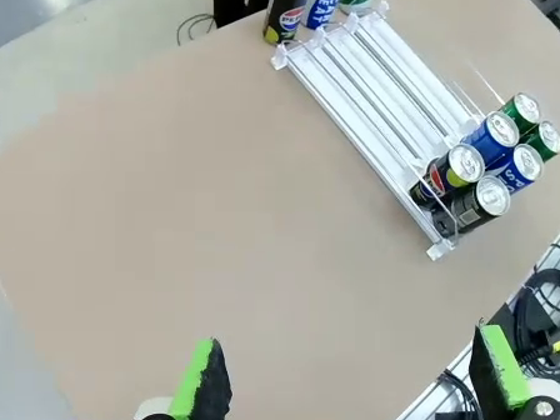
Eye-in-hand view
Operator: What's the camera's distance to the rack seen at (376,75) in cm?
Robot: Close to 68.7 centimeters.
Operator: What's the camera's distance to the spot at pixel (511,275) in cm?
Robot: Close to 62.6 centimeters.
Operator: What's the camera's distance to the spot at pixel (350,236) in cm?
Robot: Close to 59.3 centimeters.
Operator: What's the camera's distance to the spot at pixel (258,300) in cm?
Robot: Close to 54.2 centimeters.
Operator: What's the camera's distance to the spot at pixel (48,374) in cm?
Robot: Close to 118.6 centimeters.
